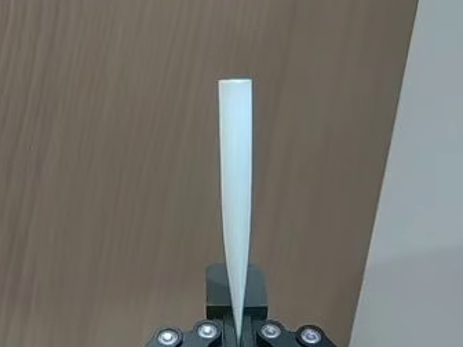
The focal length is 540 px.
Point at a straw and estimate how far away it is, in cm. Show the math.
Position in the image: (236, 189)
Endpoints: (235, 79), (235, 328)
Apparent size = 328 − 79 = 249 px
Physical size ≈ 7.2 cm
Depth = focal length × physical size ÷ apparent size = 540 × 7.2 ÷ 249 = 15.6 cm
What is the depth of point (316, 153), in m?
0.580
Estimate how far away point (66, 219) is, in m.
0.334
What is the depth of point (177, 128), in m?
0.399
